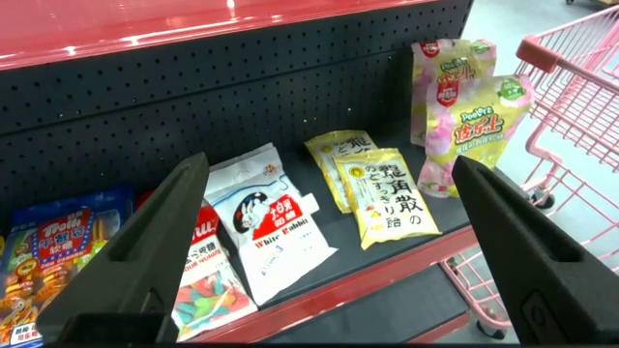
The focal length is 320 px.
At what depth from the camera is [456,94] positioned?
0.48m

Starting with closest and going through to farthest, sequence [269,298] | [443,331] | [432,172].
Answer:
[269,298]
[432,172]
[443,331]

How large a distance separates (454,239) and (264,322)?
332mm

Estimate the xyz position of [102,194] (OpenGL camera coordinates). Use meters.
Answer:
(-0.345, -0.024, -0.524)

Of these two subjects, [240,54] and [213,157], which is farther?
[213,157]

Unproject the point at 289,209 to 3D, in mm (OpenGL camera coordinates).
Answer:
(-32, -45, -494)

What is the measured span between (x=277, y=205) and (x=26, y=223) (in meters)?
0.38

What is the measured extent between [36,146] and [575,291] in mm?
602

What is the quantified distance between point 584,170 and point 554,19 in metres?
1.82

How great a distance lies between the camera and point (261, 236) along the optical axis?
468 millimetres

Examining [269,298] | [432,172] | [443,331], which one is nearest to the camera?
[269,298]

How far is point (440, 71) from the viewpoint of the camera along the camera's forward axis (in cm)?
58.8

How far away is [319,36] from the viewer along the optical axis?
51.7 centimetres

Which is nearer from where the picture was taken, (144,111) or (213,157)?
(144,111)

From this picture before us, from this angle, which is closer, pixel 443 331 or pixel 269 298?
pixel 269 298

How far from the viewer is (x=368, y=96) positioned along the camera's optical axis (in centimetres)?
63.9

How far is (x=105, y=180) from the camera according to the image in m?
0.54

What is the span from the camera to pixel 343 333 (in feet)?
2.59

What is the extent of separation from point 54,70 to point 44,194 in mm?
217

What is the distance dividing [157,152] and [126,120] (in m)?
0.07

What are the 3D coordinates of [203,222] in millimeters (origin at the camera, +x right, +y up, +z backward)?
(-158, -63, -470)

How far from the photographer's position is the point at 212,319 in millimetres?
418

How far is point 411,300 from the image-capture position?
2.768 ft
